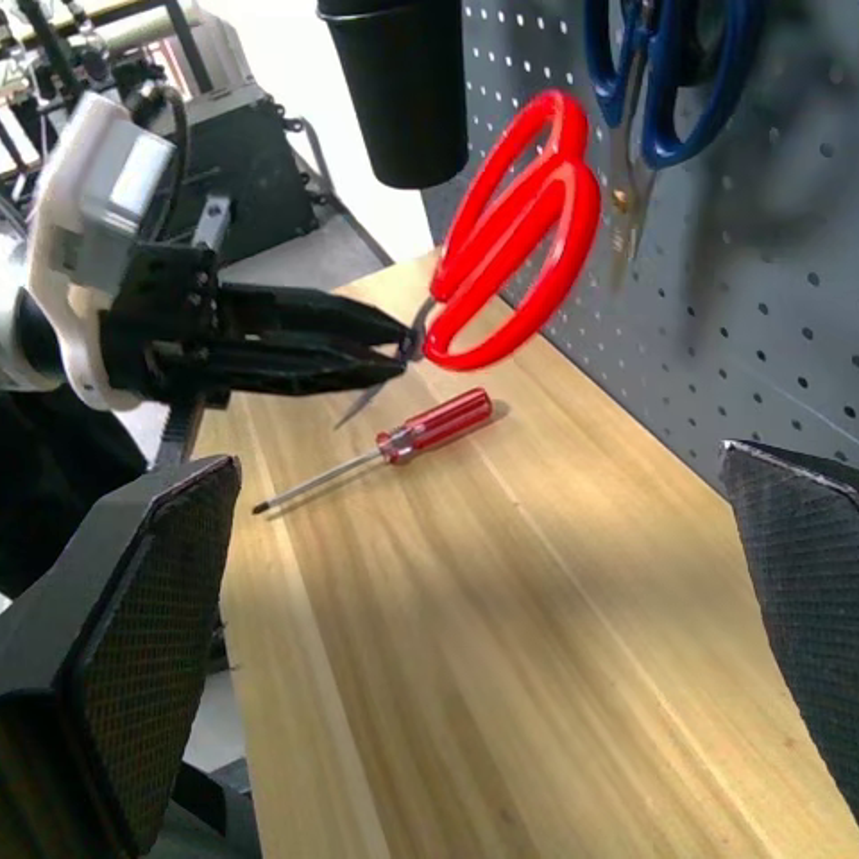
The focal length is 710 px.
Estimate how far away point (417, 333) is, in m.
0.296
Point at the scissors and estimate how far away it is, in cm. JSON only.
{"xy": [664, 54], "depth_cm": 23.5}
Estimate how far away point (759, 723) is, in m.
0.291
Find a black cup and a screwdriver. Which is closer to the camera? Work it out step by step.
Black cup: at (398, 45), depth ~ 35.9 cm
Screwdriver: at (433, 428), depth ~ 48.7 cm
Comparison: 35.9 < 48.7
Closer: black cup
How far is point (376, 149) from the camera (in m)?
0.417
